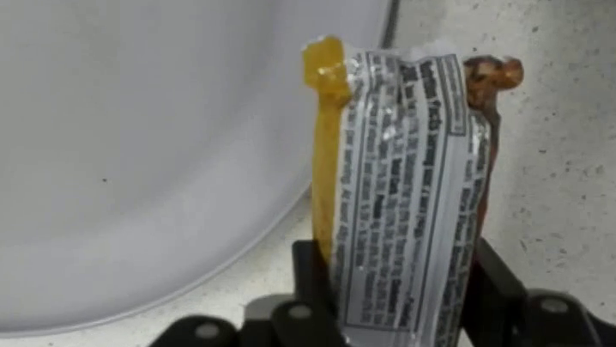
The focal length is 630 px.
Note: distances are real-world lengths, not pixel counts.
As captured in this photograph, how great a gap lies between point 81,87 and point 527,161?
170 millimetres

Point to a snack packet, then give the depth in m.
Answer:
(399,194), 0.140 m

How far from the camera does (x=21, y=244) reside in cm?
22.7

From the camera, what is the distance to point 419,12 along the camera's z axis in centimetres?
22.5

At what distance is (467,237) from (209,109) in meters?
0.112

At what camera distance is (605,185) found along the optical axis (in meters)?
0.263

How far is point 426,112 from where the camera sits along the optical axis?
0.446 feet

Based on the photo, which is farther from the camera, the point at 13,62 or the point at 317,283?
the point at 13,62

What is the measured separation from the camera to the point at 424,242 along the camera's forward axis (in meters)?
0.143

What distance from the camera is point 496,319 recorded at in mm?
139

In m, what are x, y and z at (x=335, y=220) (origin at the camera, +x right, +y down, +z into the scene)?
(0.006, 0.011, 0.145)

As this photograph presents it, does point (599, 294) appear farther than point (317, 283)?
Yes

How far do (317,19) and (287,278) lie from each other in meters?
0.104

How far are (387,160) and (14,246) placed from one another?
0.158m

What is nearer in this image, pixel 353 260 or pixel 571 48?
pixel 353 260

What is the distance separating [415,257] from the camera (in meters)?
0.145

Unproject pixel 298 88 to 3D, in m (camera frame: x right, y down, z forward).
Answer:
(-0.004, -0.029, 0.220)

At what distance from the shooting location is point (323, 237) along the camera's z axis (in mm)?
153
